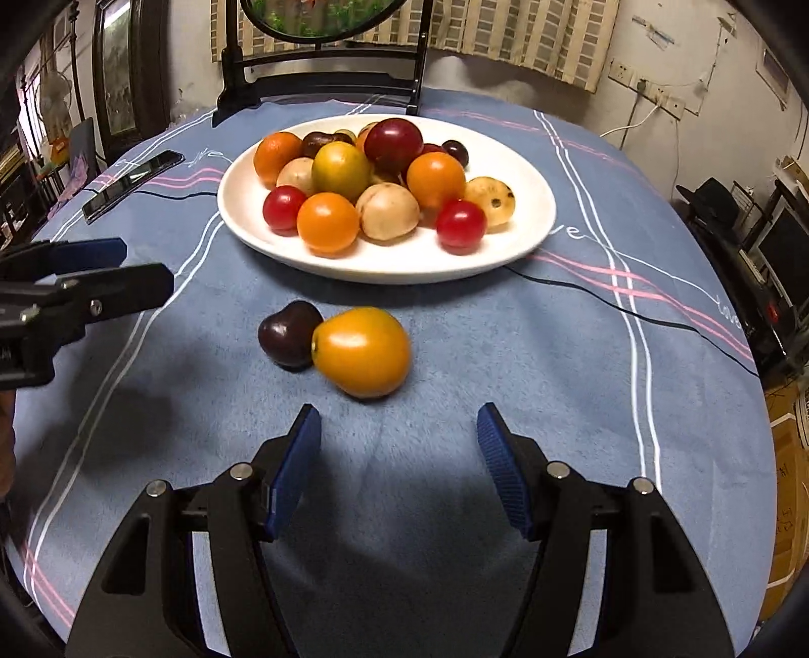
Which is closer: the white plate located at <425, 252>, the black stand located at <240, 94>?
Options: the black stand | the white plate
the white plate
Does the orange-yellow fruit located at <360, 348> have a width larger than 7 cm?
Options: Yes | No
No
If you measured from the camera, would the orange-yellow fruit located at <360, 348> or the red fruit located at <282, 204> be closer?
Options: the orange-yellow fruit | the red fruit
the orange-yellow fruit
